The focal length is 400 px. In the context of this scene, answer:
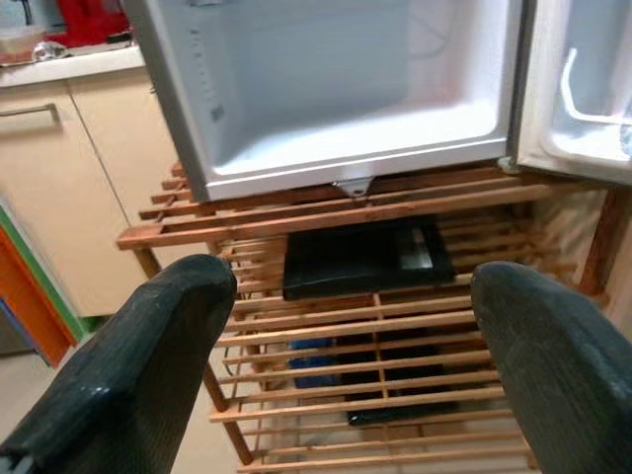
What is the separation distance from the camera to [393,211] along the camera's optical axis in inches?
17.23

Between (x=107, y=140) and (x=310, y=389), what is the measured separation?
2.282ft

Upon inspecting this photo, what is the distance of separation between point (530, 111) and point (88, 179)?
940mm

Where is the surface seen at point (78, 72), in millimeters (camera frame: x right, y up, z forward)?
(-497, 337, 821)

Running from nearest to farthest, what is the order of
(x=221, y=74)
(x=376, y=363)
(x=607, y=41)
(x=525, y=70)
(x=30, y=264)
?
(x=607, y=41) < (x=525, y=70) < (x=221, y=74) < (x=376, y=363) < (x=30, y=264)

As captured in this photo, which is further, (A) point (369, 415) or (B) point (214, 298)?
(A) point (369, 415)

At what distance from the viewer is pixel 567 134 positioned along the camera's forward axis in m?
0.329

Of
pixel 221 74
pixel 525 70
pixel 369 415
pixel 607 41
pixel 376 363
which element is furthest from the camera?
pixel 369 415

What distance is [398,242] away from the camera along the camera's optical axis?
0.610m

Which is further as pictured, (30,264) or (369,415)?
(30,264)

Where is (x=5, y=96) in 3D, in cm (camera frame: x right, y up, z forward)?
(-67.1, 29.9, 85.2)

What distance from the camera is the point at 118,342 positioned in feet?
0.203

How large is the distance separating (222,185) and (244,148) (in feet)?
0.287

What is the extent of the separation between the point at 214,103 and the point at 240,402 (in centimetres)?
51.5

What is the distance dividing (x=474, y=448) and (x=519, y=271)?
867 mm

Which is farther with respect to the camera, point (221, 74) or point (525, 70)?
point (221, 74)

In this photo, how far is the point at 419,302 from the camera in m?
0.552

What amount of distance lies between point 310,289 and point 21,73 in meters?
0.776

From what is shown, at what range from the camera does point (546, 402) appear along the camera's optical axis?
2.79 inches

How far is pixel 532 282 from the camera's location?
3.14 inches

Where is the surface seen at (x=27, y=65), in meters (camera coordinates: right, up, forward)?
(-0.607, 0.354, 0.828)

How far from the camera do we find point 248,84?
2.003 feet

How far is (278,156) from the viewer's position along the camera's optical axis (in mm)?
511
